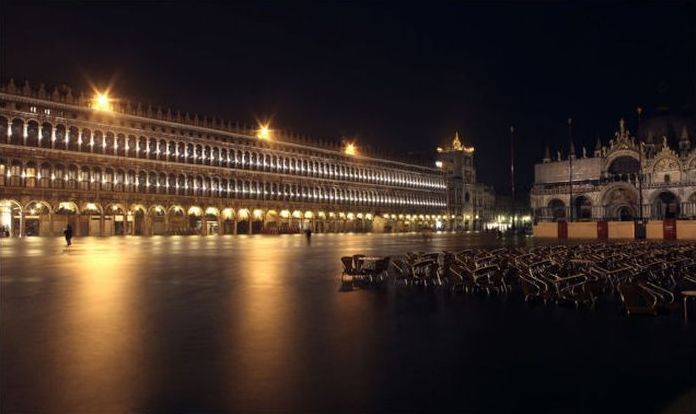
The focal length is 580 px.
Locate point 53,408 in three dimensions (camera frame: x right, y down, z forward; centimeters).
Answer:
(-291, 199, 571)

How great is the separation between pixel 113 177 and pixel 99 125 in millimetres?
6454

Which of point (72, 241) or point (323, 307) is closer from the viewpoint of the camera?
point (323, 307)

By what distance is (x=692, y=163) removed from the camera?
257 ft

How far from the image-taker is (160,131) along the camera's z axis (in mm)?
77375

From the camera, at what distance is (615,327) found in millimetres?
9750

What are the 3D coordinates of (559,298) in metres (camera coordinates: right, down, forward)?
(4.43, 1.92, 12.12)

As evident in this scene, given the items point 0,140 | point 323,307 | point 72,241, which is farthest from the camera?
point 0,140

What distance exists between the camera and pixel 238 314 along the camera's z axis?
10898 millimetres

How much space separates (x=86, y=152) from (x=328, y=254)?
48.7 meters

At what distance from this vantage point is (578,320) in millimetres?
10406

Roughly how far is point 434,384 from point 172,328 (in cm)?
493

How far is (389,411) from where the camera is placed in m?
5.66

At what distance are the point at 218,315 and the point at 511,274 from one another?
770cm

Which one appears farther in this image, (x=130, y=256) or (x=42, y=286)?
(x=130, y=256)

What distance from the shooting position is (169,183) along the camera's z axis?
77375mm

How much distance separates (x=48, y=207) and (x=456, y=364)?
214 feet

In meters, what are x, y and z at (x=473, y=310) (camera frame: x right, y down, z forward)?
(2.53, 2.08, 11.66)

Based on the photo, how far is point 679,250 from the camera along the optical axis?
64.4 ft

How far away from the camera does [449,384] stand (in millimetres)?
6523

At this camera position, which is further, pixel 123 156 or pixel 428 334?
pixel 123 156

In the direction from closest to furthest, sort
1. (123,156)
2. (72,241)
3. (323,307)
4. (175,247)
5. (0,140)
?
(323,307), (175,247), (72,241), (0,140), (123,156)

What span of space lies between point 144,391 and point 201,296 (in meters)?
7.28
